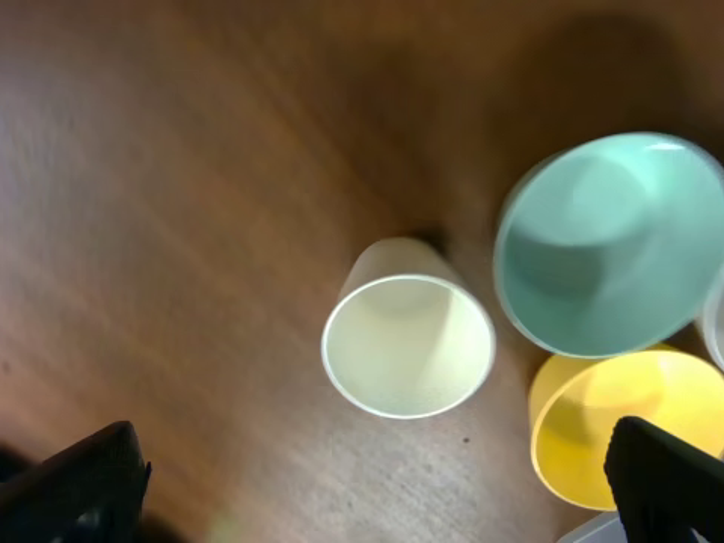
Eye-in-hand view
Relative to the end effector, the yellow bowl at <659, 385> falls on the right.
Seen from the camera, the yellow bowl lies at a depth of 33.2cm.
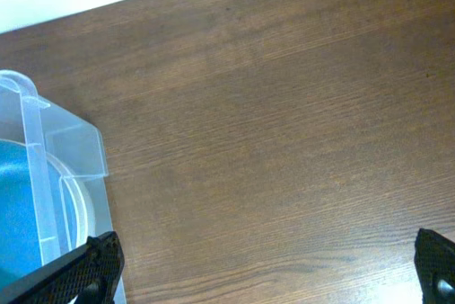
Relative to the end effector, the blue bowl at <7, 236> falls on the left.
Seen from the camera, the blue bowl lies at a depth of 33.9cm.
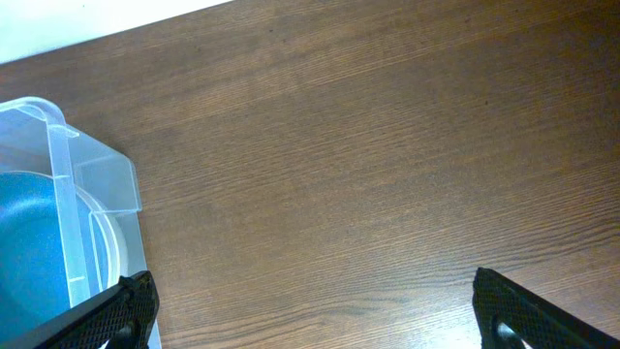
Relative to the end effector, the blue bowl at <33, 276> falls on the left.
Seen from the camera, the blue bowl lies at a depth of 33.8cm.
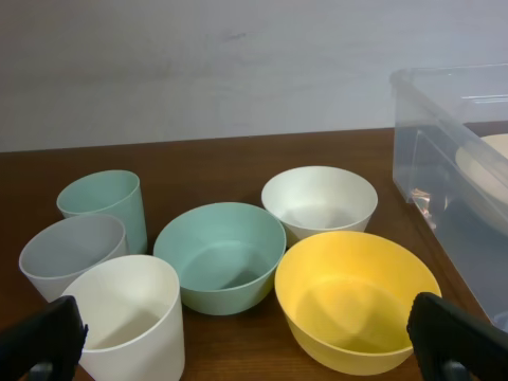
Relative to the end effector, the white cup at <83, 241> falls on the left.
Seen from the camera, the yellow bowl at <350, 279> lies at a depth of 31.5cm.
